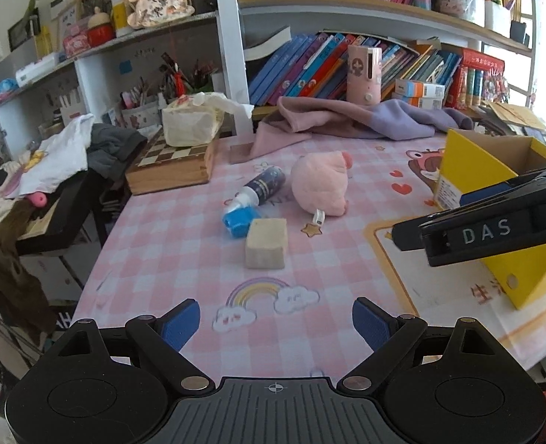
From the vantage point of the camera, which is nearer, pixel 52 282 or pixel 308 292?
pixel 308 292

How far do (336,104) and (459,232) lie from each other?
512 millimetres

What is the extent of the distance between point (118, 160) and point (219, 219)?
0.357 meters

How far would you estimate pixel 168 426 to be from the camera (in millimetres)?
43

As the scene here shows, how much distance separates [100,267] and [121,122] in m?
0.590

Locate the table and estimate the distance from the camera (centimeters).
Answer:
(187, 254), 32.6 centimeters

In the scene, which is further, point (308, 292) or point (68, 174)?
point (68, 174)

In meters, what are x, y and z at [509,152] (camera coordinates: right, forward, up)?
(0.393, 0.326, 0.123)

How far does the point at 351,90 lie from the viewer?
0.603 meters

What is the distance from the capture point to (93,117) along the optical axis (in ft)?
1.710

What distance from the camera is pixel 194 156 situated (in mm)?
434

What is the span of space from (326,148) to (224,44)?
0.315 metres

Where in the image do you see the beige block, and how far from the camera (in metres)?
(267, 243), 0.287 metres

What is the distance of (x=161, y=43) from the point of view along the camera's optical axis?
704 mm

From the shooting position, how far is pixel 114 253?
1.107ft

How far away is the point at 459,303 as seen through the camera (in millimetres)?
231

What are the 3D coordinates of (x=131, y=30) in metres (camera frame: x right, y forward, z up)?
(-0.334, 0.474, 0.457)

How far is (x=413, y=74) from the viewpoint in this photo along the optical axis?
0.620 m

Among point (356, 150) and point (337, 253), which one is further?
point (356, 150)
